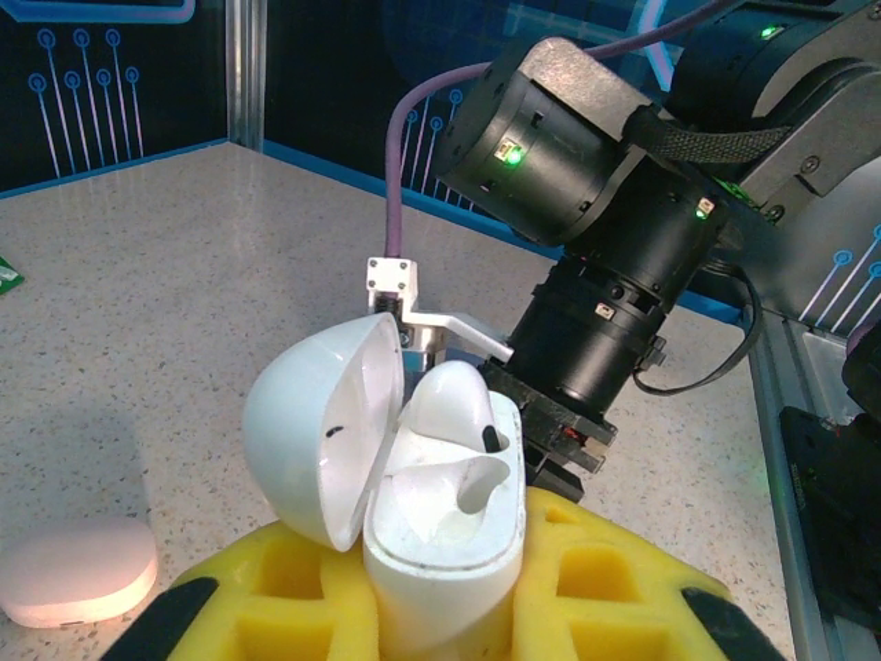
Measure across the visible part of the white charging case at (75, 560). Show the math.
Real span ≈ 4.2 cm
Edge pixels: (70, 522), (84, 622)
Span in pixels = √((84 - 70)² + (622 - 522)²) = 101 px
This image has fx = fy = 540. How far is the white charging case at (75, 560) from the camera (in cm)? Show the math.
Distance from the camera = focal length · real span / span in pixels = 540 · 4.2 / 101 = 22.5 cm
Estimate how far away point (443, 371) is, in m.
0.083
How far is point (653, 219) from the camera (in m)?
0.219
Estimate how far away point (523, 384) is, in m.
0.211
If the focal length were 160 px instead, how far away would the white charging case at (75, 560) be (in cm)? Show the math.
Distance from the camera = focal length · real span / span in pixels = 160 · 4.2 / 101 = 6.7 cm
